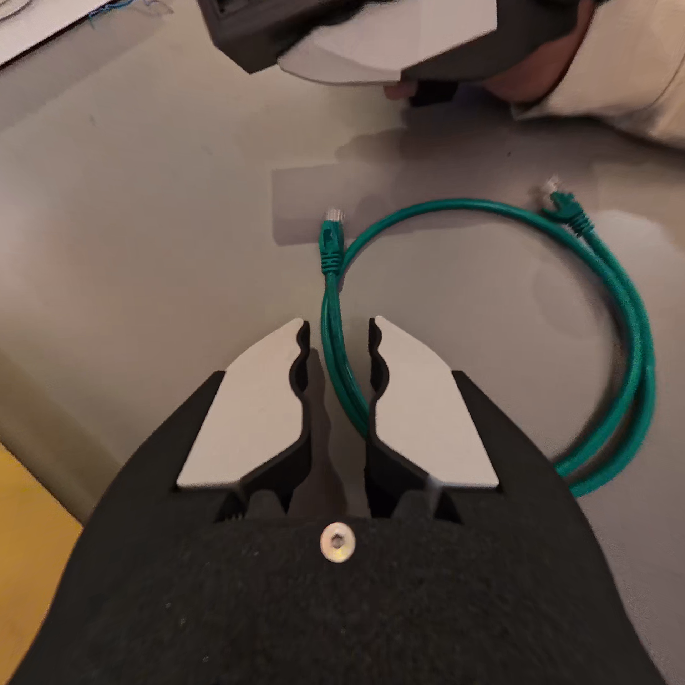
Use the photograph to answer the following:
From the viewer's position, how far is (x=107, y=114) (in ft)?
0.71

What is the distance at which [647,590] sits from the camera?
0.408 ft

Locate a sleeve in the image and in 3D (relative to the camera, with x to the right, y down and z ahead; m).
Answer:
(611, 74), at (0.151, -0.151, 0.162)

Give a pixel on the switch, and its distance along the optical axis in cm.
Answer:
[252,40], 11.6 cm

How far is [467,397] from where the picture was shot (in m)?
0.08

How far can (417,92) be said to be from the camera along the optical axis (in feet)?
0.49

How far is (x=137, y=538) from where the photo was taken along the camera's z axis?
0.05 metres

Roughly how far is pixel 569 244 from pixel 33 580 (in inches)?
11.54

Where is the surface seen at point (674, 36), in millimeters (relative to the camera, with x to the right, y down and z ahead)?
(175, -161, 152)

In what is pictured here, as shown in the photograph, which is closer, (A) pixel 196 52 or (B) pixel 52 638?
(B) pixel 52 638

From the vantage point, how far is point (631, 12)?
0.15 metres

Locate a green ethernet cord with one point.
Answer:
(626, 333)

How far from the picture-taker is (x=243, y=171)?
199 millimetres

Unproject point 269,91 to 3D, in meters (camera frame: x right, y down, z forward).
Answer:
(-0.056, -0.193, 0.222)

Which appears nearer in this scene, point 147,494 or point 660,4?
point 147,494

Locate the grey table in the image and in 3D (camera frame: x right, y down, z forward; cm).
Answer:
[148,222], at (-12.7, -7.9, 18.8)

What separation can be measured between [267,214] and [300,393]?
5.65 inches

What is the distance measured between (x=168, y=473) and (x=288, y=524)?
31mm

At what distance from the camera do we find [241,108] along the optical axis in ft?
0.71

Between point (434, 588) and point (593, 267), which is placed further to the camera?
point (593, 267)

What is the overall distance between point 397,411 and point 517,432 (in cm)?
3.0
